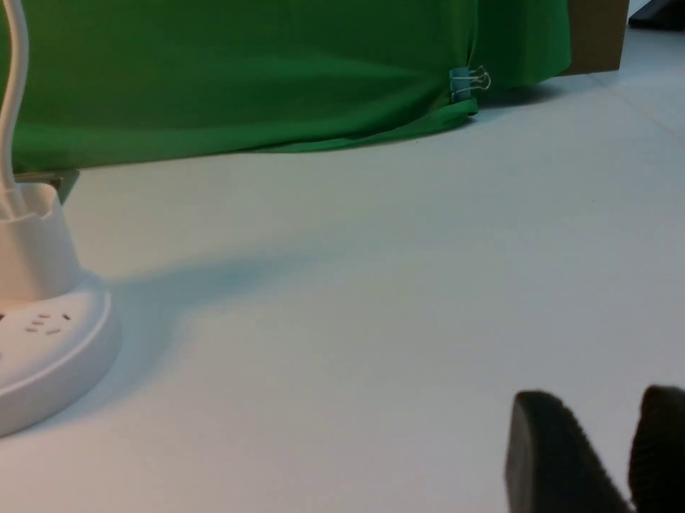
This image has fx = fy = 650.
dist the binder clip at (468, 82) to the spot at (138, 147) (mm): 326
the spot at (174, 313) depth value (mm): 422
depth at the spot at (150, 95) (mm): 591
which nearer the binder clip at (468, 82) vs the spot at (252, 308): spot at (252, 308)
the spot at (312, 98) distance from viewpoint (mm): 620
